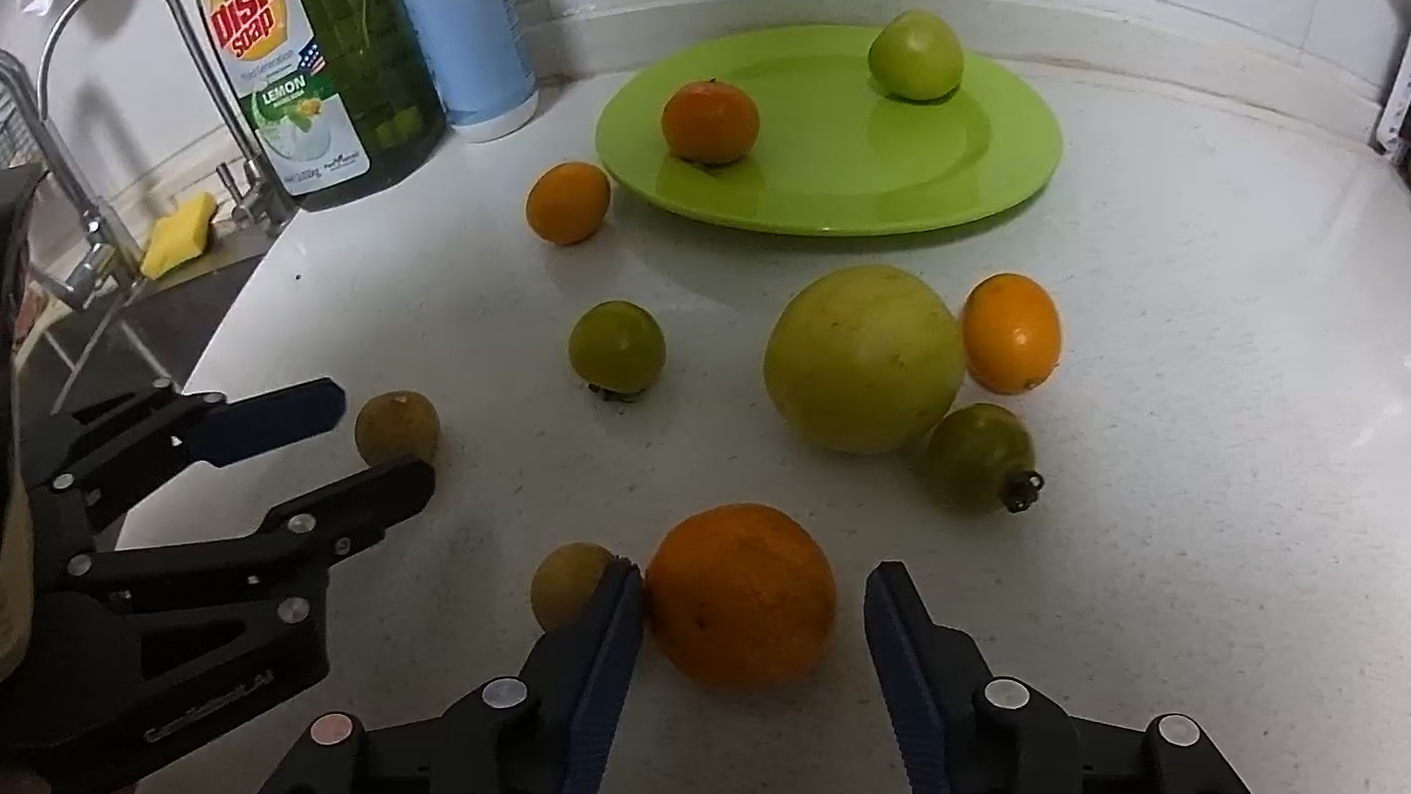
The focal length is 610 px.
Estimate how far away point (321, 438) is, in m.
0.192
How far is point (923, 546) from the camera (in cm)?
15.2
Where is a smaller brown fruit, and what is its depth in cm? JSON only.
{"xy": [568, 582], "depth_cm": 13.0}
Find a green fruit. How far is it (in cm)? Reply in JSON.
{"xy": [915, 55], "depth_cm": 25.4}
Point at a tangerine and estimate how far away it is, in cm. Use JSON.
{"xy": [710, 121], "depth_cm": 23.1}
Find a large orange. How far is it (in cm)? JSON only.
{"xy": [743, 594], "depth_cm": 10.6}
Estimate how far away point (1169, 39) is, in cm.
29.6
